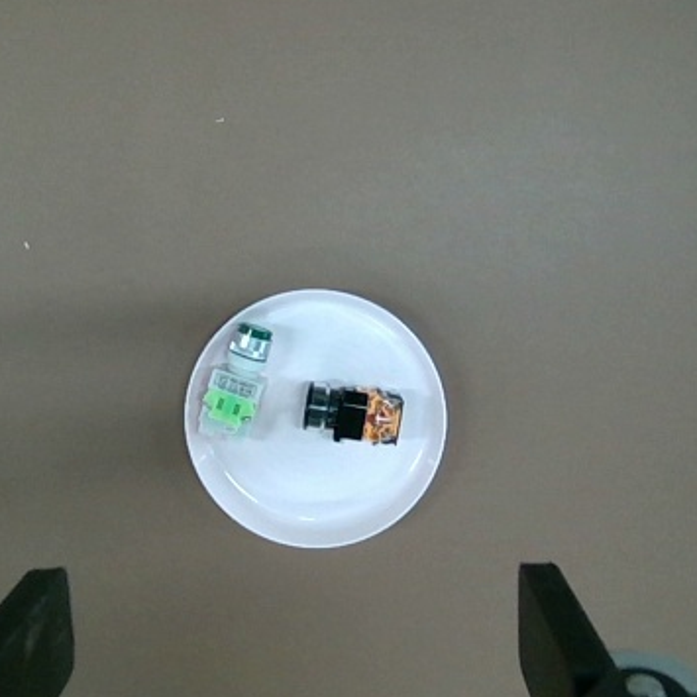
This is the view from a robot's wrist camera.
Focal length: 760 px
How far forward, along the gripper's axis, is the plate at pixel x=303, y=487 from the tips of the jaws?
around 376 mm
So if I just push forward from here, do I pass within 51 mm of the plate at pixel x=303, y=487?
no
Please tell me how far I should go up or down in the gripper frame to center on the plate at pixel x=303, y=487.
down: 118 mm
